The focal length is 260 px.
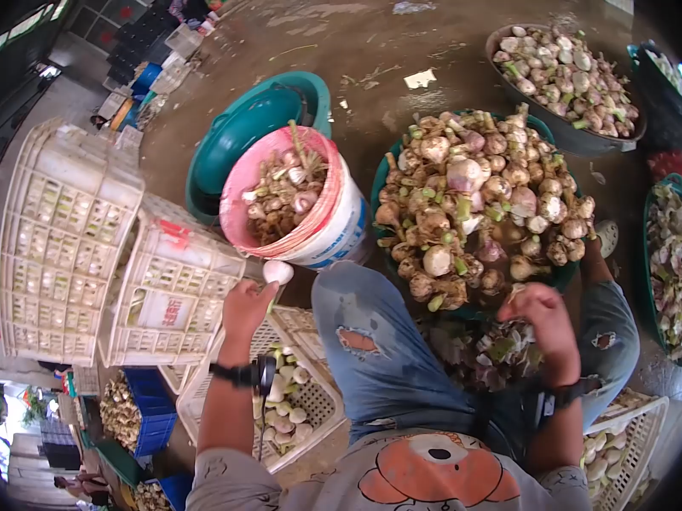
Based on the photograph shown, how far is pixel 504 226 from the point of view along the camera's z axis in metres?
0.544

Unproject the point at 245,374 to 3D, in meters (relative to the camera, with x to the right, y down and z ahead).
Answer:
(-0.139, 0.176, 0.339)

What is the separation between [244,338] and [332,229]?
280 mm

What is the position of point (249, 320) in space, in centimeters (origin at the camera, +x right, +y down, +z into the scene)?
(-14.1, 10.2, 38.0)

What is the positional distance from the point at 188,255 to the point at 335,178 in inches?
13.03

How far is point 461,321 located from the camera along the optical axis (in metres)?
0.577

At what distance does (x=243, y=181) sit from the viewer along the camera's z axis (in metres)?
0.619

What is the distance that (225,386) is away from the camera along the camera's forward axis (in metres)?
0.314

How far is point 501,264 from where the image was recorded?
53.0 cm

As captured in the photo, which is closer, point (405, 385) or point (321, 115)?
point (405, 385)

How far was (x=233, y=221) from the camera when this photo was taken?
0.581 metres

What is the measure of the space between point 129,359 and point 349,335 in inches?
20.86

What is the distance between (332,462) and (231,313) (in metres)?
0.655

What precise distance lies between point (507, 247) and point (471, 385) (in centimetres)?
35.9

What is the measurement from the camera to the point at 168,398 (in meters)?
1.001

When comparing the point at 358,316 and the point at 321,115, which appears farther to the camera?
the point at 321,115

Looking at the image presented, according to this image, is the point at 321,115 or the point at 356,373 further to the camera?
the point at 321,115

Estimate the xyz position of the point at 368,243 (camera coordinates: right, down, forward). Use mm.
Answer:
(82, -35, 770)

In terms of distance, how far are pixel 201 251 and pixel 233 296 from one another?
0.168 metres

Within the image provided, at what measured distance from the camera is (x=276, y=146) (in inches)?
24.18

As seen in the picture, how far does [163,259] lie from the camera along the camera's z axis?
1.363 ft
